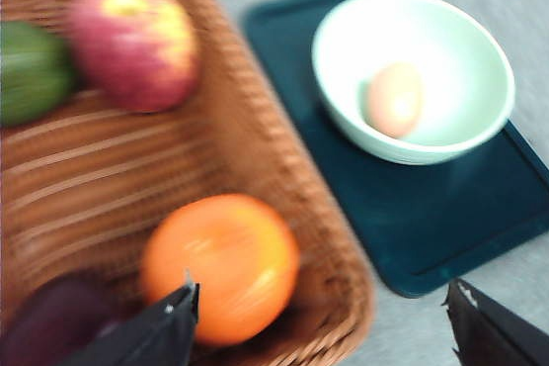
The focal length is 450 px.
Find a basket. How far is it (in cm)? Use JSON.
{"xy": [248, 147], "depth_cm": 28.3}
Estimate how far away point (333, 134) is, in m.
0.34
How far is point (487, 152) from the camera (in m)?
0.36
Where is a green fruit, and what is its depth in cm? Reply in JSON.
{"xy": [30, 70], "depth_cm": 26.6}
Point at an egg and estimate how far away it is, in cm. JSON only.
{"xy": [395, 98], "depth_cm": 34.6}
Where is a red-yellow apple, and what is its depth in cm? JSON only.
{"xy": [133, 46], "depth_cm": 25.9}
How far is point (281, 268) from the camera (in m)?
0.22
